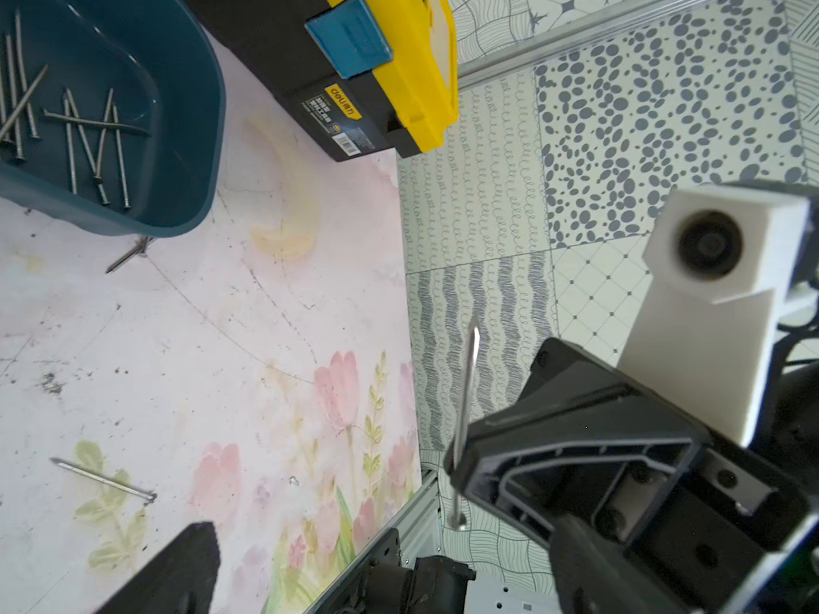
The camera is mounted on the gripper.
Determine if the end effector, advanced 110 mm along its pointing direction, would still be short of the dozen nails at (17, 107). yep
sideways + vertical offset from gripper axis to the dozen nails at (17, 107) 0.216 m left and 0.091 m up.
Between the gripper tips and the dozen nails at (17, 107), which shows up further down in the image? The gripper tips.
